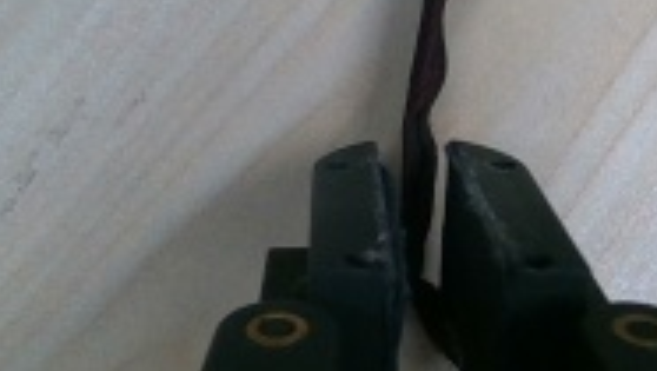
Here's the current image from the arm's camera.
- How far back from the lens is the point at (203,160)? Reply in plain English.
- The point at (203,160) sits 4.5 inches from the camera.
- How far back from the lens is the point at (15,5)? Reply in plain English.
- The point at (15,5) sits 4.5 inches from the camera.
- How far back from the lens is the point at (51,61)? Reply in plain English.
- The point at (51,61) sits 4.5 inches from the camera.
